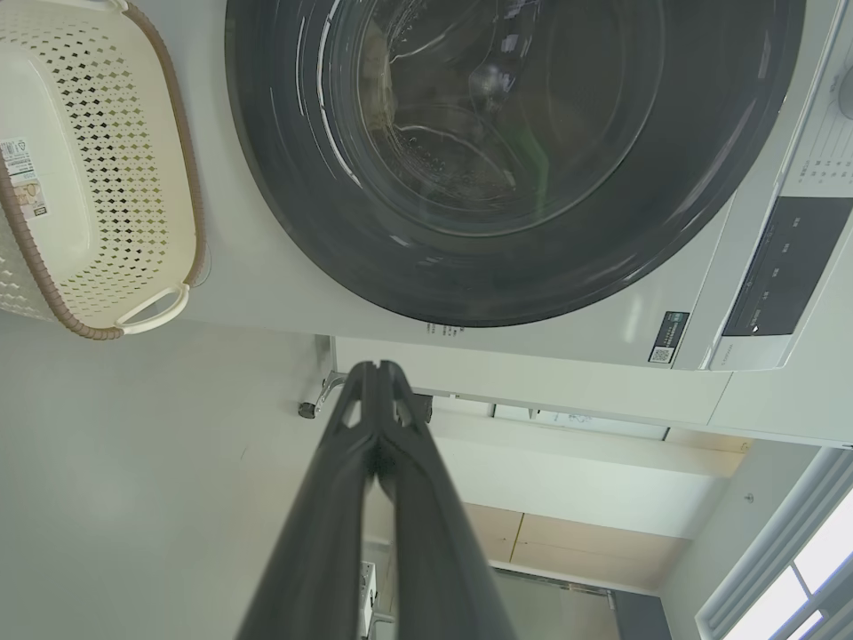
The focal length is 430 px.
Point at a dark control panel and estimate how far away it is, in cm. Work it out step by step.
Location: (787, 266)
Edge pixels: (760, 335), (817, 197)
Span in the image = √((817 − 760)² + (335 − 197)²) = 149 px
Actual span ≈ 14.5 cm
Distance from the camera = focal length × actual span / span in the image = 430 × 14.5 / 149 = 41.8 cm
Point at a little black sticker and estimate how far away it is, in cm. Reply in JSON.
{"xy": [667, 337], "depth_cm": 46.3}
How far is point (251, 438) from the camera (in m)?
1.05
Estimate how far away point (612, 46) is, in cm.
39.0
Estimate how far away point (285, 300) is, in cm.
56.1
